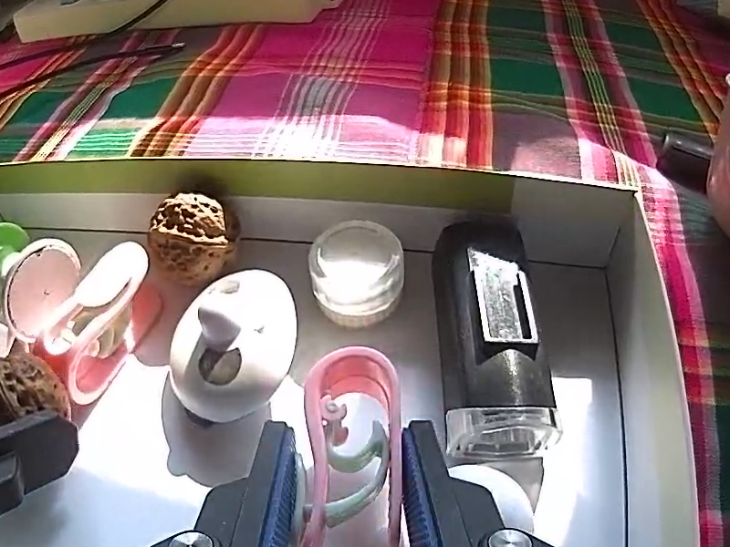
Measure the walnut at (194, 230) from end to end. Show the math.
Physical size ≈ 2.7 cm
Opposite edges: (171, 277), (211, 198)
Size in the image = √((211 - 171)² + (277 - 198)²) = 89 px
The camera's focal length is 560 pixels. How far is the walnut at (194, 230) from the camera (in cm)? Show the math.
Distance = focal length · physical size / size in the image = 560 · 2.7 / 89 = 17.0 cm
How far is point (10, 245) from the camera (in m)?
0.170
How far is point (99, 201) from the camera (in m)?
0.189
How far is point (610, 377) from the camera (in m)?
0.146
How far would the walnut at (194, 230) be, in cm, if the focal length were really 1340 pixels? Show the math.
Distance = focal length · physical size / size in the image = 1340 · 2.7 / 89 = 40.7 cm
